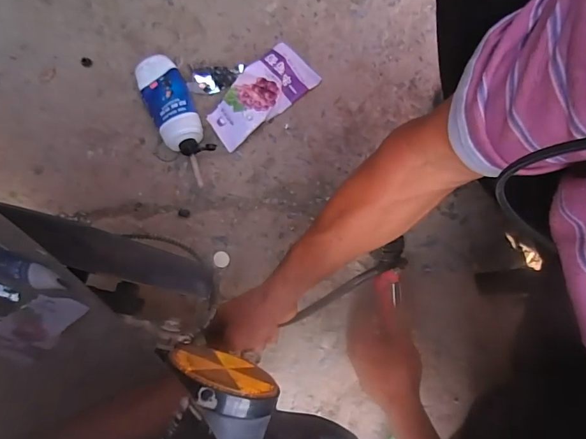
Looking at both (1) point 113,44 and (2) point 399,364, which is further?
(1) point 113,44

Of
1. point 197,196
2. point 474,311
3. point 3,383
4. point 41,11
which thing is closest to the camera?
point 3,383

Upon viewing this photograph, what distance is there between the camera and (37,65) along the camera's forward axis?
680mm

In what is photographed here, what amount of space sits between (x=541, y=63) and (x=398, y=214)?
17.8cm

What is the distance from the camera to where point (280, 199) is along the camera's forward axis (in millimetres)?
621

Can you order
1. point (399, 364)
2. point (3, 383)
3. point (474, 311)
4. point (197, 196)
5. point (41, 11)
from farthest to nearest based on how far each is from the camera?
point (41, 11)
point (197, 196)
point (474, 311)
point (399, 364)
point (3, 383)

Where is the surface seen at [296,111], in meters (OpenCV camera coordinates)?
(0.008, -0.187, 0.635)

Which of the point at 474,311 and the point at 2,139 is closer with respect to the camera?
the point at 474,311

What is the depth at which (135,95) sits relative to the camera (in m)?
0.659

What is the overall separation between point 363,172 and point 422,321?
12.43 inches

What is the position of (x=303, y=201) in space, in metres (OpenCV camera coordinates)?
(0.019, -0.031, 0.620)

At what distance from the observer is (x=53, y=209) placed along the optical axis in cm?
63.4

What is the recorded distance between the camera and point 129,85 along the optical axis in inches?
26.09

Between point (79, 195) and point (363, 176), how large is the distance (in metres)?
0.502

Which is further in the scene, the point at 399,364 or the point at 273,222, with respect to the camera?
the point at 273,222

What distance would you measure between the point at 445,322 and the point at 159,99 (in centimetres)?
57.4

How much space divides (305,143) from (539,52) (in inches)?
17.03

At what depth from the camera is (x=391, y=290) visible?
530mm

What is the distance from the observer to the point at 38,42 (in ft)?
2.248

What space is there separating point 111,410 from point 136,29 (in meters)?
0.714

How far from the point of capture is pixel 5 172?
0.653 meters

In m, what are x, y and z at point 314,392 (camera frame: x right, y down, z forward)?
(0.034, 0.256, 0.580)

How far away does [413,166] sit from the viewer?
332mm
